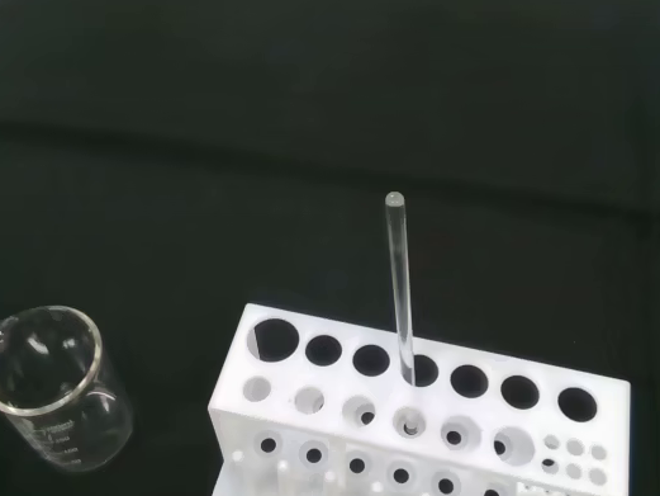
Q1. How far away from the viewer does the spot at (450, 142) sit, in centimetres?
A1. 66.1 cm or so.

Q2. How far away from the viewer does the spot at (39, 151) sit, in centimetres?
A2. 66.0 cm or so.

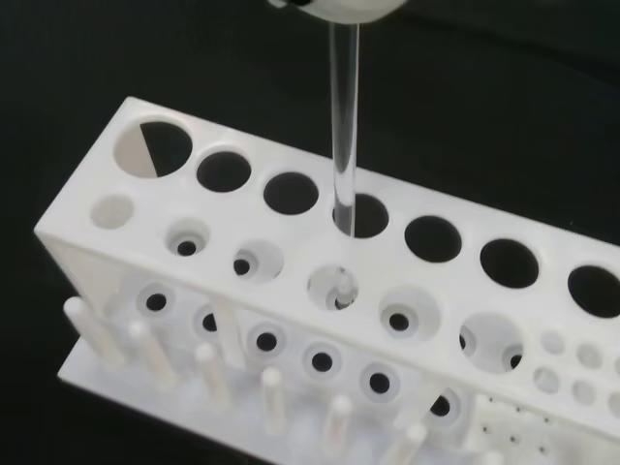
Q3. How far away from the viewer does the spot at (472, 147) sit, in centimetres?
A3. 35.1 cm or so.

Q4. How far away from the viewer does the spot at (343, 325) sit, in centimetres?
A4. 20.1 cm or so.

